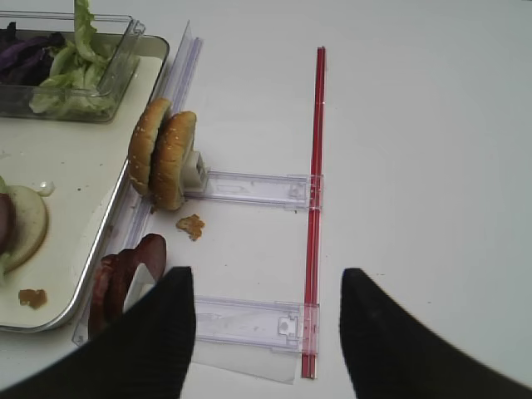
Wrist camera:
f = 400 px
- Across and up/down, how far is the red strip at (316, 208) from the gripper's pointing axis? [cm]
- To center the red strip at (316, 208) on the tool axis, the gripper moves 4.6 centimeters to the right and 8.2 centimeters down.
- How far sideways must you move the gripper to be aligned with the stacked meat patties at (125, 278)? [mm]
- 97 millimeters to the left to line up with the stacked meat patties at (125, 278).
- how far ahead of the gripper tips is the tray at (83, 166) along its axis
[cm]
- Estimated 28.8 centimeters.
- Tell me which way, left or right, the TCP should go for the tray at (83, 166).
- Easy: left.
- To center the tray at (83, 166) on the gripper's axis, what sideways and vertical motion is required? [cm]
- To center the tray at (83, 166) on the tool axis, the gripper moves 18.2 centimeters to the left and 5.7 centimeters down.
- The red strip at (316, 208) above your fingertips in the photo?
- Yes.
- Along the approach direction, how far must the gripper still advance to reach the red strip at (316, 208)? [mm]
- Roughly 242 millimeters ahead of the tips.
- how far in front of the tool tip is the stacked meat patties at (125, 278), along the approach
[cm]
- Looks like 13.7 centimeters.
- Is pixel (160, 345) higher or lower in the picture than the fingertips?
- Pixel (160, 345) is lower in the picture.
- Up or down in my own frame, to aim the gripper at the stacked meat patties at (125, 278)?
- For pointing at the stacked meat patties at (125, 278), the required vertical shift in the gripper's own frame is down.
